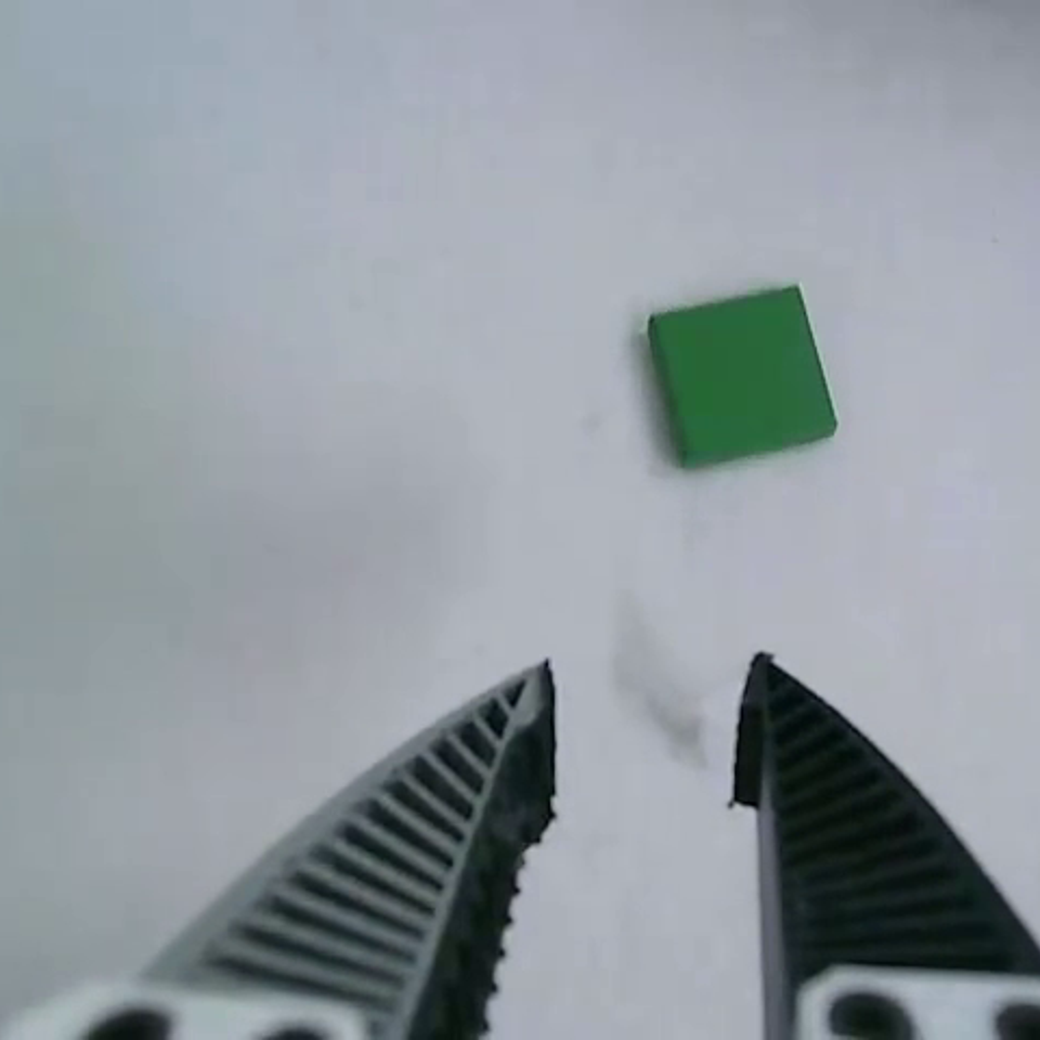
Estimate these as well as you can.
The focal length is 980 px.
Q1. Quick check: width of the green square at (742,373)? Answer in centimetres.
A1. about 3.7 cm

